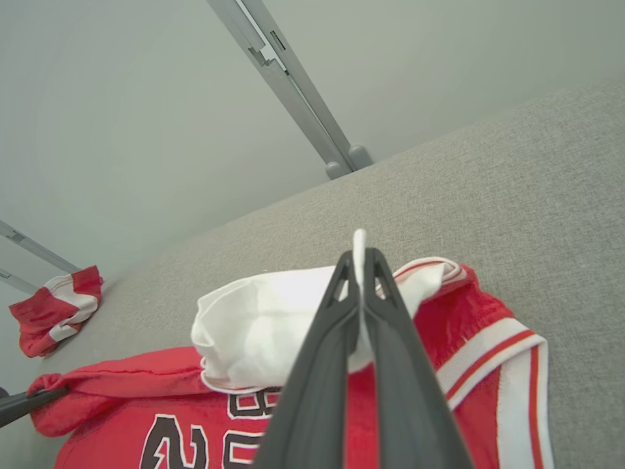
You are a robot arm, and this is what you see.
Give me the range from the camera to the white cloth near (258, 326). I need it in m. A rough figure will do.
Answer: 0.14
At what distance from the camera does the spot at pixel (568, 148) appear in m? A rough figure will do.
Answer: 0.21
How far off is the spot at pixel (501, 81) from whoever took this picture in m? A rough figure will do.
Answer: 0.53
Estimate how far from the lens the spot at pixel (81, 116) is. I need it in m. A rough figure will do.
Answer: 0.71
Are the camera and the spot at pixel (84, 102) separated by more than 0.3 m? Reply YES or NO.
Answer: YES
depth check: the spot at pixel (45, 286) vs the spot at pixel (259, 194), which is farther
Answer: spot at pixel (259, 194)
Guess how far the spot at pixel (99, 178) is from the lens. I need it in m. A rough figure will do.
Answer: 0.83
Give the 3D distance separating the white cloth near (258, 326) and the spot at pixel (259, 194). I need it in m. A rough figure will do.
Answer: 0.68
